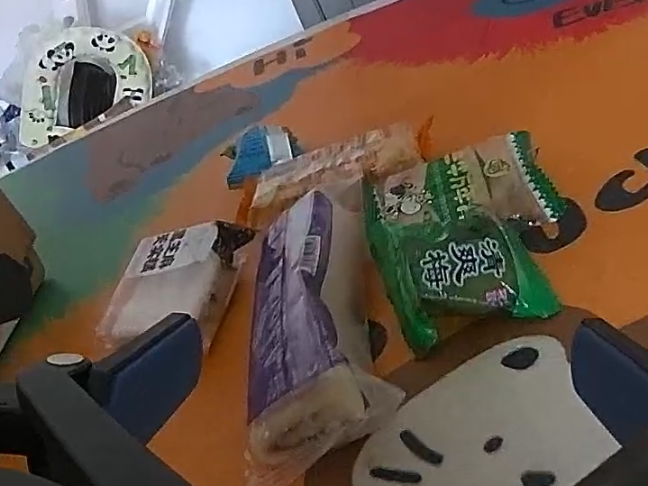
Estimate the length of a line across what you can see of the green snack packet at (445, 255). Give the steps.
Actual span ~ 4.9 cm
Opposite edges: (384, 279), (513, 230)
Apparent span = sqrt((513 - 384)**2 + (279 - 230)**2) = 138 px
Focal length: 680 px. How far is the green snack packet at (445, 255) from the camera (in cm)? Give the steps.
Depth = focal length * actual span / apparent span = 680 * 4.9 / 138 = 24.1 cm
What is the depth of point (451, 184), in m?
0.282
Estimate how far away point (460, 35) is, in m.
0.482
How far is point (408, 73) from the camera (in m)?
0.456
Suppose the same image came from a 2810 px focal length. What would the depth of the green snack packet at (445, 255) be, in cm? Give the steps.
Depth = focal length * actual span / apparent span = 2810 * 4.9 / 138 = 99.8 cm
